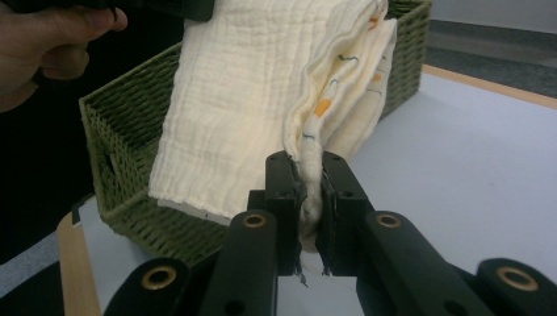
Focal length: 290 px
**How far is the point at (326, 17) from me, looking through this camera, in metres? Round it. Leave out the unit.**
0.16

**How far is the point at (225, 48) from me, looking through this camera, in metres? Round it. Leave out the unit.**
0.17

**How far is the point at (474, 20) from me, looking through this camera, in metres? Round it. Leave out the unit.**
1.45

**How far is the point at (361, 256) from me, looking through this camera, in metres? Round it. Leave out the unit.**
0.07

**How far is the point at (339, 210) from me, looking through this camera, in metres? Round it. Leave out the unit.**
0.08

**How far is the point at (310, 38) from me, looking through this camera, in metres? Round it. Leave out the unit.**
0.16

